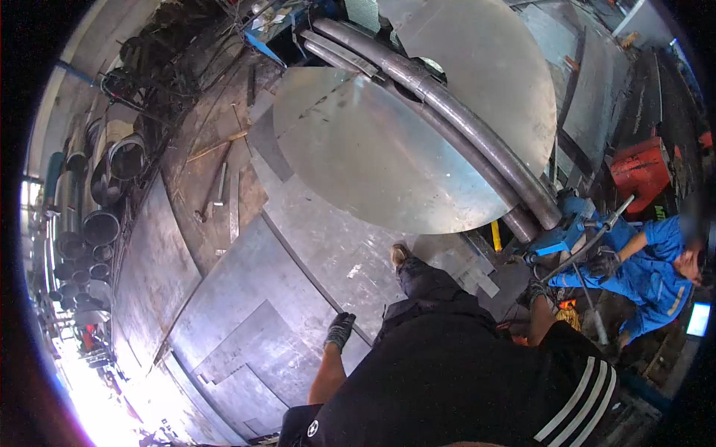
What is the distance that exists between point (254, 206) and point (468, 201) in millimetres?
1437

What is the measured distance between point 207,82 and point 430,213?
2725 millimetres

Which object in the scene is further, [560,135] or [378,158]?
[560,135]

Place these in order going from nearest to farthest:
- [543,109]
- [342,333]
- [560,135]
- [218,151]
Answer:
[342,333] < [543,109] < [560,135] < [218,151]

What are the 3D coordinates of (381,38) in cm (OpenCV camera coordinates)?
(6.8, -136.7, 134.6)

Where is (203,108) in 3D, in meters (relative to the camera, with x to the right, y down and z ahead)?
(-1.814, -1.177, 1.743)

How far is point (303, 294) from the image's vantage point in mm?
1411

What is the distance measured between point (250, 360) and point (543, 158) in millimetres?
2577

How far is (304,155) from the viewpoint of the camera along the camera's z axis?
3.733 ft

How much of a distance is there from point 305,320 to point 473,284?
3.793 ft

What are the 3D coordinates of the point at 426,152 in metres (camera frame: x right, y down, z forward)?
(0.277, -0.330, 1.113)

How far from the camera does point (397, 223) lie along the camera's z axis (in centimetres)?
105.8

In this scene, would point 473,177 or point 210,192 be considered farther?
point 210,192

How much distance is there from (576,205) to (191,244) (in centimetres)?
295.4

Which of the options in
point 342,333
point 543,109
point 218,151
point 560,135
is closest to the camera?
point 342,333

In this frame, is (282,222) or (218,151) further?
(218,151)

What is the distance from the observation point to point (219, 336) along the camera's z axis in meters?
1.487

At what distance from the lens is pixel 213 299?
5.032 feet

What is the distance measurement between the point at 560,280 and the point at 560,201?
22.57 inches

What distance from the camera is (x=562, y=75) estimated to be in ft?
4.025

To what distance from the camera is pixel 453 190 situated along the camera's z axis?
1069mm

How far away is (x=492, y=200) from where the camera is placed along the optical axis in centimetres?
104.7

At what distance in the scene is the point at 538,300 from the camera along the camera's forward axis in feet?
1.667
